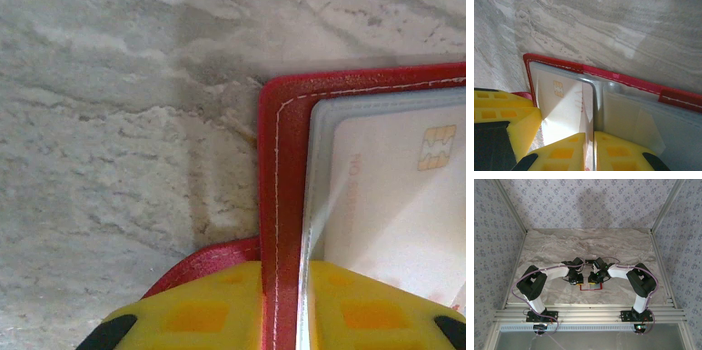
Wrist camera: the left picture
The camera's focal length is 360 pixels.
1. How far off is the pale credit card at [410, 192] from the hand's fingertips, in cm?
About 3.9 cm.
